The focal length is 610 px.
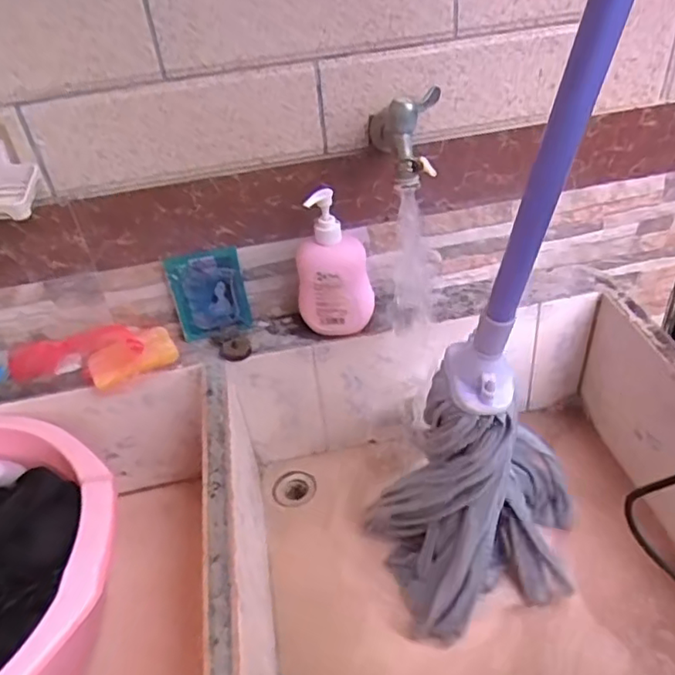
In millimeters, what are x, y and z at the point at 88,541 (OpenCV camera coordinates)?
(-241, 198, 590)

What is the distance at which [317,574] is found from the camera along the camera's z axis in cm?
74.2

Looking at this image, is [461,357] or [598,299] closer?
[461,357]

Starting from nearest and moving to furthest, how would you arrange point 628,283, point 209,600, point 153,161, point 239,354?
point 209,600
point 153,161
point 239,354
point 628,283

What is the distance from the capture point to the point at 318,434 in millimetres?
877

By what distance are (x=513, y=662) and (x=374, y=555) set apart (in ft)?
0.622

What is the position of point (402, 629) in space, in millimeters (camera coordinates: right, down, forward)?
(73, 326, 681)

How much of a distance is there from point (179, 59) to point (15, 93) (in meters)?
0.166

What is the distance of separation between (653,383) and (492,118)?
0.367m

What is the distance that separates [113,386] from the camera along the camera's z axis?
739mm

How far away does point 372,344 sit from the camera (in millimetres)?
791

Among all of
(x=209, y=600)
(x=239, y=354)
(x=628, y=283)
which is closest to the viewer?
(x=209, y=600)

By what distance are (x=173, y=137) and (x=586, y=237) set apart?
1.866 ft

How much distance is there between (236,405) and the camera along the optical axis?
0.808 m

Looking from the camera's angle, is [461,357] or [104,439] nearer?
[461,357]

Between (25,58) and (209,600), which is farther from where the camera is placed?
(25,58)

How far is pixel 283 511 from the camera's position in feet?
2.691

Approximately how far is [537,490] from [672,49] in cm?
55.5

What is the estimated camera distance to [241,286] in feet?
2.584

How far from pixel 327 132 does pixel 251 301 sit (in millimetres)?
243

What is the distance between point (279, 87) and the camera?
0.641 metres

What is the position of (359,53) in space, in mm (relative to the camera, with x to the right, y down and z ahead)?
(23, -297, 637)

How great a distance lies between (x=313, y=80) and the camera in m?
0.643
